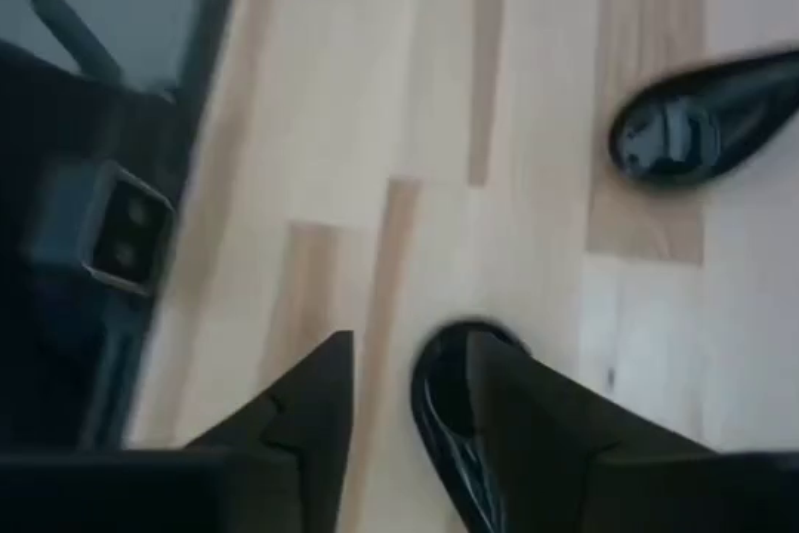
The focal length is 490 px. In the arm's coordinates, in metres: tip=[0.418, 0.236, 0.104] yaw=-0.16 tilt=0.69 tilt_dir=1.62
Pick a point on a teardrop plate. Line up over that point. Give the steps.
Teardrop plate: pixel (713, 116)
Going straight down, the gripper lands at: (432, 381)
Offset right in the picture ≈ 0.121 m
Offset up in the picture ≈ 0.106 m
Picture right, in the arm's axes = (cos(yaw), sin(yaw)) = (cos(-0.16), sin(-0.16)) = (0.987, -0.159)
Picture up, in the arm's axes = (-sin(yaw), cos(yaw)) = (0.159, 0.987)
Move = offset right · picture right + offset up · picture up = 0.121 · (0.987, -0.159) + 0.106 · (0.159, 0.987) = (0.136, 0.085) m
Target = tip + move = (0.418, 0.236) + (0.136, 0.085) = (0.554, 0.321) m
Length of the move = √(0.136² + 0.085²) = 0.160 m
Lined up to begin with (within 0.02 m)? 0.160 ≥ 0.02, so no
